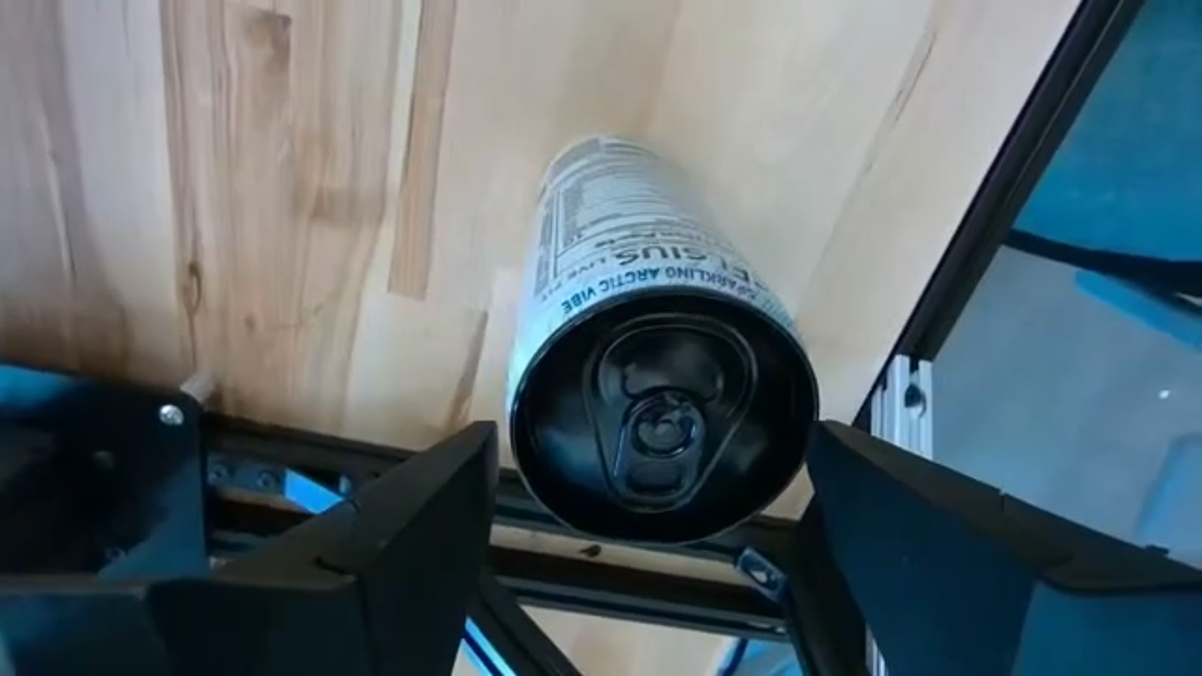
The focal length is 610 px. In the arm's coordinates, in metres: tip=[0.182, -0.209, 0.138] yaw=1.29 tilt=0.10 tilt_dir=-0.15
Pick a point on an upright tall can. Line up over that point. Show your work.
Upright tall can: at (648, 376)
Going straight down, the gripper lands at: (661, 449)
Error right in the picture ≈ -0.003 m
Error up in the picture ≈ 0.014 m
Picture right, in the arm's axes = (cos(yaw), sin(yaw)) = (cos(1.29), sin(1.29)) = (0.277, 0.961)
Picture up, in the arm's axes = (-sin(yaw), cos(yaw)) = (-0.961, 0.277)
Move = error right × picture right + error up × picture up = -0.003 × (0.277, 0.961) + 0.014 × (-0.961, 0.277) = (-0.014, 0.001) m
Target = tip + move = (0.182, -0.209) + (-0.014, 0.001) = (0.168, -0.208) m
Distance to move = √((-0.014)² + 0.001²) = 0.014 m
Lined up before the move (within 0.02 m)? 0.014 < 0.02, so yes
